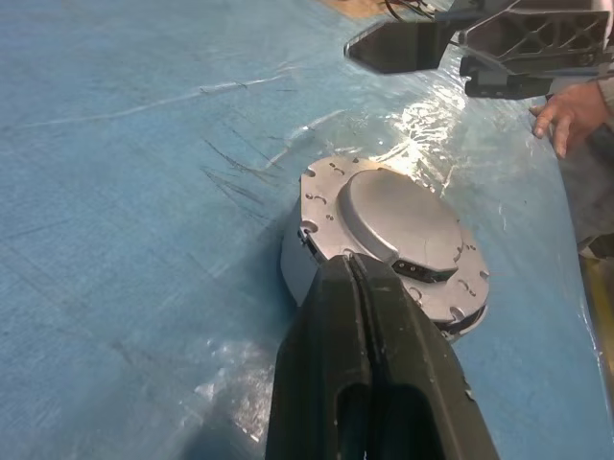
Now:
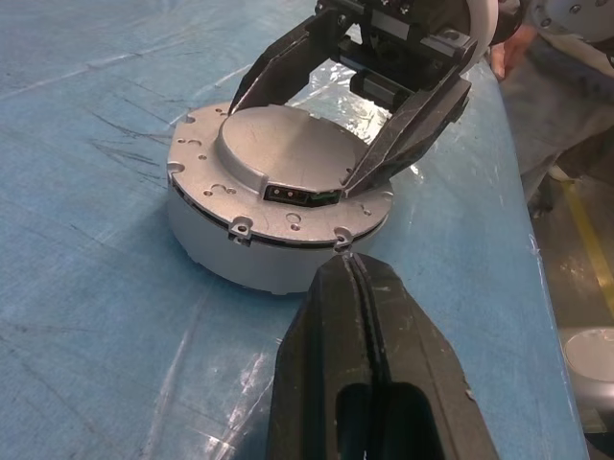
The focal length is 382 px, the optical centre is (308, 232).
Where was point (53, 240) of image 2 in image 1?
[172, 266]
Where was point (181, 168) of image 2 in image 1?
[315, 227]
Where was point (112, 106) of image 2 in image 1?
[221, 135]
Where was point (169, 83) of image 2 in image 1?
[270, 119]
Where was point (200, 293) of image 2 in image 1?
hidden
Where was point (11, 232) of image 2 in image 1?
[136, 252]
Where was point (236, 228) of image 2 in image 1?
hidden
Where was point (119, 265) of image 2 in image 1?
[229, 304]
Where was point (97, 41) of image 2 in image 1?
[208, 66]
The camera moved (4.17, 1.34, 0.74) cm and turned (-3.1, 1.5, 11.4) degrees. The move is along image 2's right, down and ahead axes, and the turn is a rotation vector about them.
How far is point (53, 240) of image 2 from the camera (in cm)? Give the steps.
In image 1: (172, 266)
Lens distortion: small
With the camera's turn undone = (172, 266) rotated by (3.1, -1.5, -11.4) degrees = (169, 273)
Disparity in x = 169 - 53 = 116 px
Pixels from centre = 169 - 308 = -139 px
Depth = (focal length · move right - pixels from centre · move ahead) / disparity = (382 · 4.17 - (-139) · 0.74) / 116 = (1592.94 - (-102.86)) / 116 = 1695.8 / 116 = 14.6 cm
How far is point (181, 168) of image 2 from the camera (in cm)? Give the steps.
In image 1: (315, 227)
Lens distortion: small
With the camera's turn undone = (315, 227) rotated by (3.1, -1.5, -11.4) degrees = (302, 206)
Disparity in x = 302 - 181 = 121 px
Pixels from centre = 302 - 308 = -6 px
Depth = (focal length · move right - pixels from centre · move ahead) / disparity = (382 · 4.17 - (-6) · 0.74) / 121 = (1592.94 - (-4.44)) / 121 = 1597.38 / 121 = 13.2 cm
